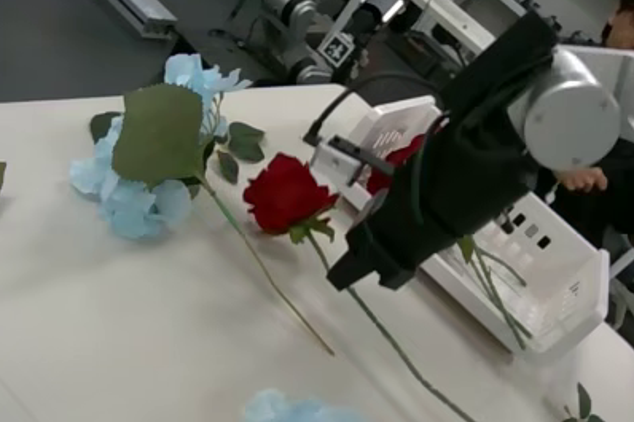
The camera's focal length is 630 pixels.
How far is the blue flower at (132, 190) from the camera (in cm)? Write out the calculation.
Actual size ≈ 9.0 cm
Edges: (94, 149), (167, 227)
Size in the image = √((167 − 94)² + (227 − 149)²) = 107 px
Distance = focal length × actual size ÷ size in the image = 630 × 9.0 ÷ 107 = 53.0 cm
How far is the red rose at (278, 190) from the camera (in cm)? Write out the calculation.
Actual size ≈ 5.9 cm
Edges: (260, 172), (306, 218)
Size in the image = √((306 − 260)² + (218 − 172)²) = 65 px
Distance = focal length × actual size ÷ size in the image = 630 × 5.9 ÷ 65 = 57.2 cm
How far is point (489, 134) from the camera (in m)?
0.470
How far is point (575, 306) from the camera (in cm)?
81.8
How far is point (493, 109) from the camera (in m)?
0.466
